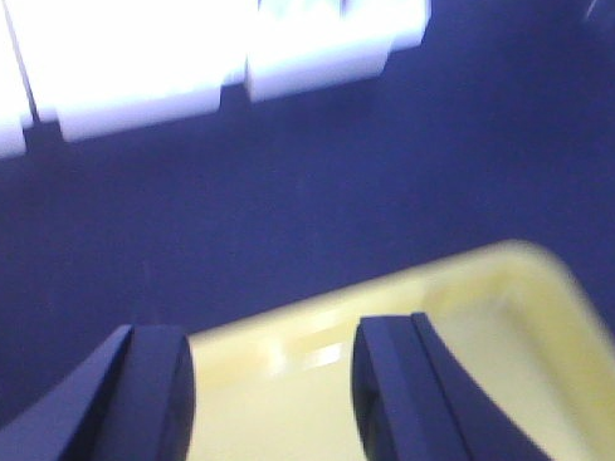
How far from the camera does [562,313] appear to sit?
0.426 meters

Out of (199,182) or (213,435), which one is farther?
(199,182)

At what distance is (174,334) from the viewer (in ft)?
0.354

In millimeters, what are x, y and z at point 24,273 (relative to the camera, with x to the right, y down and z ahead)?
(-192, 29, 417)

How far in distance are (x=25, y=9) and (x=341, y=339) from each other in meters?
0.313

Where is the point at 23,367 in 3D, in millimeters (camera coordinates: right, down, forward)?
(-177, 85, 384)

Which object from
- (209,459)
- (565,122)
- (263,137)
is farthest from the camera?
(565,122)

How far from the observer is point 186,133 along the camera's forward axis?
19.77 inches

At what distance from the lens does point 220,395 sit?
0.389 meters

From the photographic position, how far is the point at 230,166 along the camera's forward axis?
491mm

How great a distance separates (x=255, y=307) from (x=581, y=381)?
215 mm

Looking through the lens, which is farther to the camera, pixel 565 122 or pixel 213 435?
pixel 565 122

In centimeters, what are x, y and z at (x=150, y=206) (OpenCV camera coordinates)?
(-11.7, -1.8, 45.9)

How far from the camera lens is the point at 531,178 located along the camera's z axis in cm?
52.6

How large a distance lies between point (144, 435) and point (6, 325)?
13.99 inches

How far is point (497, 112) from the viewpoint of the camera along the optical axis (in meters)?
0.563

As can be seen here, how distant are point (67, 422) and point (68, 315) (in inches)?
13.79

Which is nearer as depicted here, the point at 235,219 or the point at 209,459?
the point at 209,459

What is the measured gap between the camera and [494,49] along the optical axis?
60.8 centimetres

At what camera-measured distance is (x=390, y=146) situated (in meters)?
0.526

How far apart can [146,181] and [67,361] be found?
0.484 ft

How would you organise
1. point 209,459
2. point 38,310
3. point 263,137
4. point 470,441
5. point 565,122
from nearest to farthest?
point 470,441 → point 209,459 → point 38,310 → point 263,137 → point 565,122

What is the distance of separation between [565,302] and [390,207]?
0.138 metres
